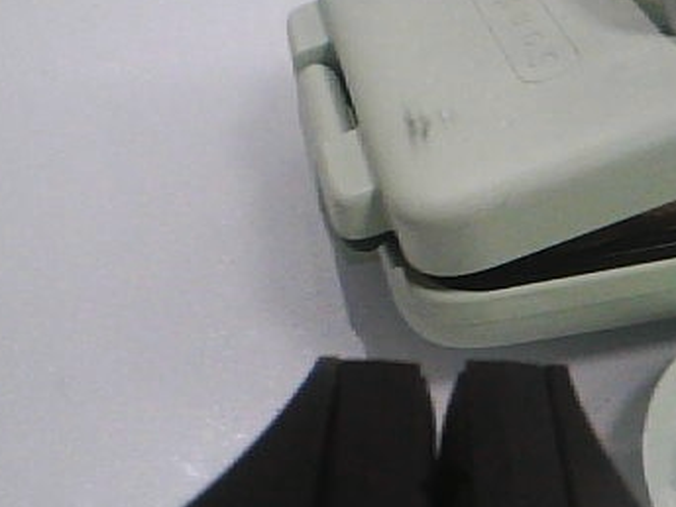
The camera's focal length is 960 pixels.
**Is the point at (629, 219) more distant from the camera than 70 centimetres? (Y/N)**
N

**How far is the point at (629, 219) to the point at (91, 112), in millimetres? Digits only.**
381

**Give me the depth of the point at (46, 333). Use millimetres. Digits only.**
472

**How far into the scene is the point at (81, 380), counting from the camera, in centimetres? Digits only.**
44.5

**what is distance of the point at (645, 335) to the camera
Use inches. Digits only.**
16.7

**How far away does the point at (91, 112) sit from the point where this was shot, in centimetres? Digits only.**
63.0

